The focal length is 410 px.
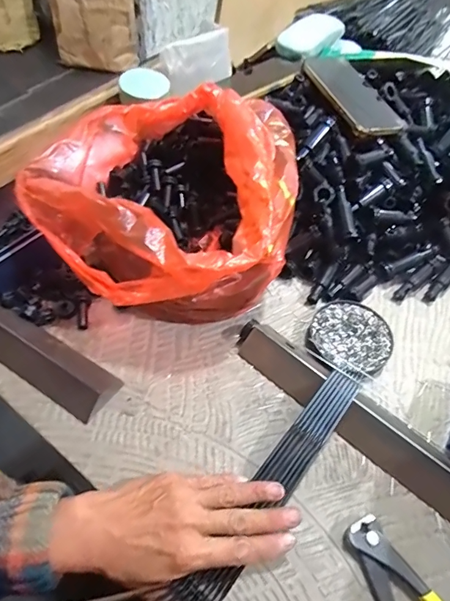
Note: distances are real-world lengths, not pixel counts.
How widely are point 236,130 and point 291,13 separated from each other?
0.54 m

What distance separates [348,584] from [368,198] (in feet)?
1.27

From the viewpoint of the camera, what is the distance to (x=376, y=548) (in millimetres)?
314

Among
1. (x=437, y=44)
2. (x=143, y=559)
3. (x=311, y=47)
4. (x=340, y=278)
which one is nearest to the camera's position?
(x=143, y=559)

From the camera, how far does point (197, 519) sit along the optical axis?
0.990 ft

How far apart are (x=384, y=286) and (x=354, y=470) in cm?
22.4

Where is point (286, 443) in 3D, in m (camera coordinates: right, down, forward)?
(0.053, 0.123, 0.353)

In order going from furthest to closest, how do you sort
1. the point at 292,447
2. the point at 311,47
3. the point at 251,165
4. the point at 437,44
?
the point at 437,44, the point at 311,47, the point at 251,165, the point at 292,447

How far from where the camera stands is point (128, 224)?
0.35 metres

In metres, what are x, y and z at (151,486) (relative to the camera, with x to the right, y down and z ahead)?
(-0.058, 0.146, 0.322)

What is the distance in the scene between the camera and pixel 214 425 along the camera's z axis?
37.9 centimetres

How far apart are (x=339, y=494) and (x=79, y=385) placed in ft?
0.82

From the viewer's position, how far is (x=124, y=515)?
1.000 feet

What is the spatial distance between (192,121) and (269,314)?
271mm

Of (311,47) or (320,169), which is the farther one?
(311,47)

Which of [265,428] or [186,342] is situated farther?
[186,342]

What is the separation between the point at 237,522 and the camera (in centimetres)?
30.7

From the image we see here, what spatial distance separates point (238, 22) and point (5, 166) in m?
0.43

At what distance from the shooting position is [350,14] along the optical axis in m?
0.80

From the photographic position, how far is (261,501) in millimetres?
324

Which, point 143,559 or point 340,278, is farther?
point 340,278

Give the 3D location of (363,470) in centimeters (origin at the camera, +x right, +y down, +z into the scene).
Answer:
(12.2, 15.0, 36.0)

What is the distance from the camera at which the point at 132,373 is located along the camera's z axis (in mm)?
408
